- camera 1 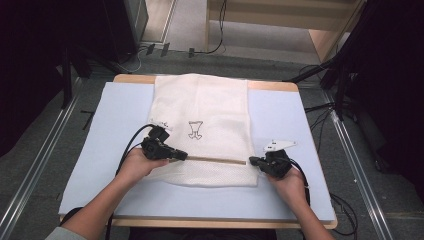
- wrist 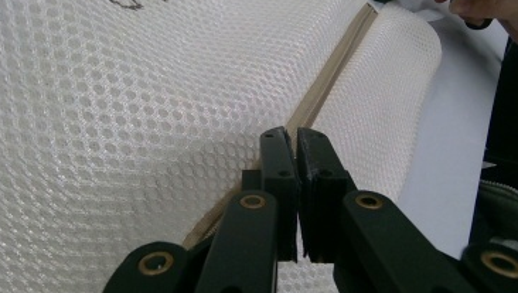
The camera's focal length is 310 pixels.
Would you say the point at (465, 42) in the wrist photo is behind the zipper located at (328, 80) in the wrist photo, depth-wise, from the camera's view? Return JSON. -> {"value": true}
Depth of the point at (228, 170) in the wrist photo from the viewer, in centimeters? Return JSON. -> {"value_cm": 11.5}
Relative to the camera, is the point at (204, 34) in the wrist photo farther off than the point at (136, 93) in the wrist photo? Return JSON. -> {"value": true}
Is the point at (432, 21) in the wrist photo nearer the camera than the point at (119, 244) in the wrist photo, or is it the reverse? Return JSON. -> {"value": "point at (119, 244) in the wrist photo"}
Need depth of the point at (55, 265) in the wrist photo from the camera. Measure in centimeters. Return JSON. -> {"value_cm": 9.1}
